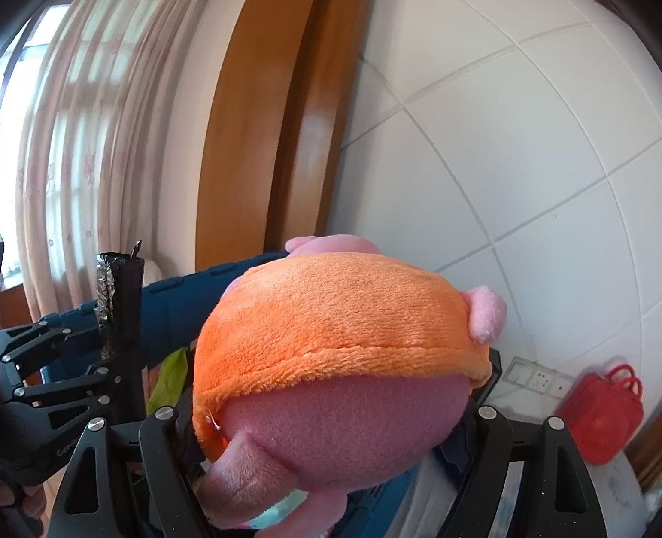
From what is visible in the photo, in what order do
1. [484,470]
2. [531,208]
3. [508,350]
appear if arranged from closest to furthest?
1. [484,470]
2. [531,208]
3. [508,350]

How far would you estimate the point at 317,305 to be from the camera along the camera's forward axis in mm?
68

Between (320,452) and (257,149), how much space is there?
2.215ft

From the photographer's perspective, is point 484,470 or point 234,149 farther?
point 234,149

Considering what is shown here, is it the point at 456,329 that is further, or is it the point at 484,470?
the point at 456,329

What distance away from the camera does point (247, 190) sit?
0.643 m

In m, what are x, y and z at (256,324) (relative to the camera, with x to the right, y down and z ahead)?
(-0.020, 0.015, 0.069)

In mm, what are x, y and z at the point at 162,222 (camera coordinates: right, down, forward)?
(-877, -260, 1165)

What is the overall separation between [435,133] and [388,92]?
0.166 meters

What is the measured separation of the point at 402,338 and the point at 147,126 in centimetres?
138.9

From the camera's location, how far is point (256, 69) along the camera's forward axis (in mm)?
545

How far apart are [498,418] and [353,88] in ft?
2.523

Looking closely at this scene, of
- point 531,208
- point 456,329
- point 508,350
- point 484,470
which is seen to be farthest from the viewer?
point 508,350

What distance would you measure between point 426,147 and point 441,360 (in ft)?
2.098

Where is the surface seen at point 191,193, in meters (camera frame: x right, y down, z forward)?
(-0.609, -0.341, 1.017)

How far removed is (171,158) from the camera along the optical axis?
3.383 ft

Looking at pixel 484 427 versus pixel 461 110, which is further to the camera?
pixel 461 110

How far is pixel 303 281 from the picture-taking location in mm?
76

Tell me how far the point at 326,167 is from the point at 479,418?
0.599m

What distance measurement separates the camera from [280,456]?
5.6 cm

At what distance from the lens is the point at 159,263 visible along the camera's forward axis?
1.266m

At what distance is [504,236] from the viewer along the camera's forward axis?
0.535m

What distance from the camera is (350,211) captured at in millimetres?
693
